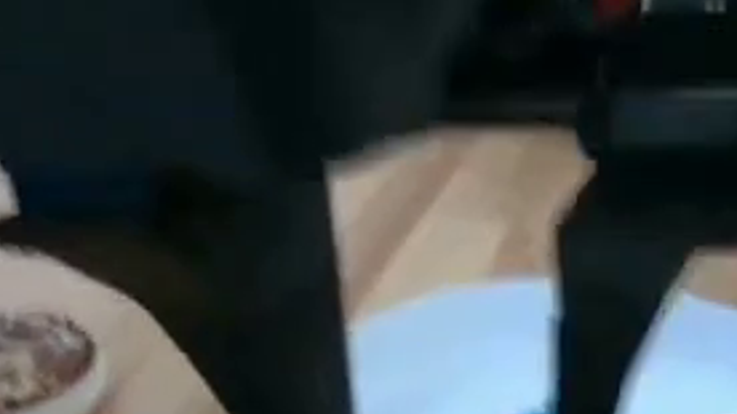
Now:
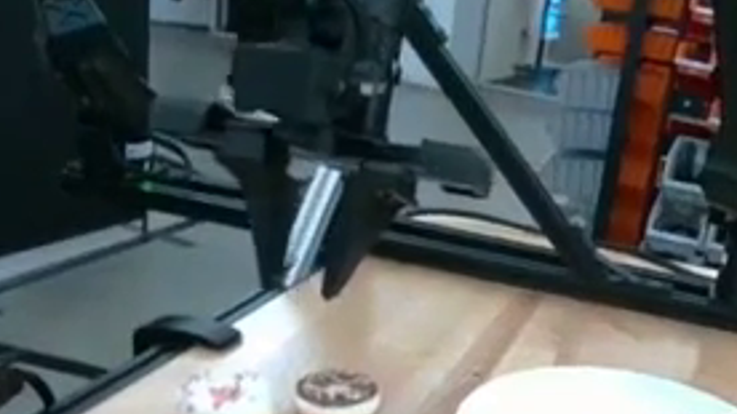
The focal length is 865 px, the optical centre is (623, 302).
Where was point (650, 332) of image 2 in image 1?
hidden
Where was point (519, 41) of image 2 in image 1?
out of view
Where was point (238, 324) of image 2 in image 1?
out of view
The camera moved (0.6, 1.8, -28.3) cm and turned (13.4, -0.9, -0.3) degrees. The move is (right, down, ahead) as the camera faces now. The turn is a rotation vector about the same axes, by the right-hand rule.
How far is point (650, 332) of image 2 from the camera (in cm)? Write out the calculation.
Match in image 1: hidden, so can't triangulate
Depth ~ 71.6 cm
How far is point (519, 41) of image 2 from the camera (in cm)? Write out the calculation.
Match in image 1: out of view, so can't triangulate
Depth ~ 435.0 cm
